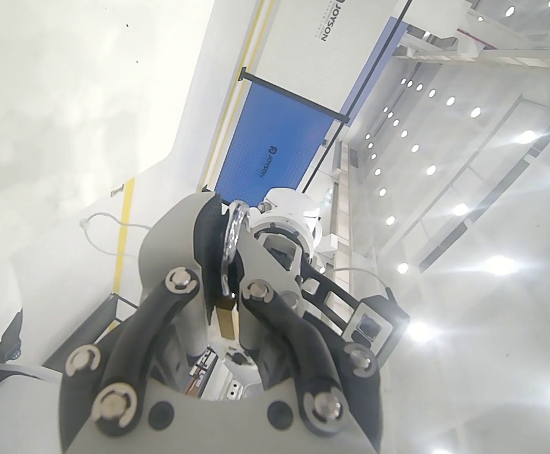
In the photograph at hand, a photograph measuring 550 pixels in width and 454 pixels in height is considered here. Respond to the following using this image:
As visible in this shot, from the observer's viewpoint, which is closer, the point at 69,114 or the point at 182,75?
the point at 69,114

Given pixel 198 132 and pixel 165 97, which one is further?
pixel 198 132

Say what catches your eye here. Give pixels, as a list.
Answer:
- silver shackle (234, 232)

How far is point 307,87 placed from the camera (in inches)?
111.98

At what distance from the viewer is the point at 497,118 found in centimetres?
564.4

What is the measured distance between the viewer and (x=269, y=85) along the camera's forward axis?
9.569 feet

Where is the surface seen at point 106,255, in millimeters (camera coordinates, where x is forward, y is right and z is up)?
(1970, -1275, -221)

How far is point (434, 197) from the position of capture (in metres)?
6.26

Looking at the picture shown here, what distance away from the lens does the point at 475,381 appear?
415.7 centimetres

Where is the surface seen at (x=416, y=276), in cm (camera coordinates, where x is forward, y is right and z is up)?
(586.1, 268.9, -94.2)

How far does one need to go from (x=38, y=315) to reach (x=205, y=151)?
7.460ft

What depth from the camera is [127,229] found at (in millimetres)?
2102

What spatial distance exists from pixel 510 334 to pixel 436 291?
1369 mm

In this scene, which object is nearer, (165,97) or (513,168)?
(165,97)

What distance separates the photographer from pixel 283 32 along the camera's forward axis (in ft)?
8.70

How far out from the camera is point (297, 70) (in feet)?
9.13

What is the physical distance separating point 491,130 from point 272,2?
5126 mm

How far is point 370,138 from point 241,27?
746.5 centimetres
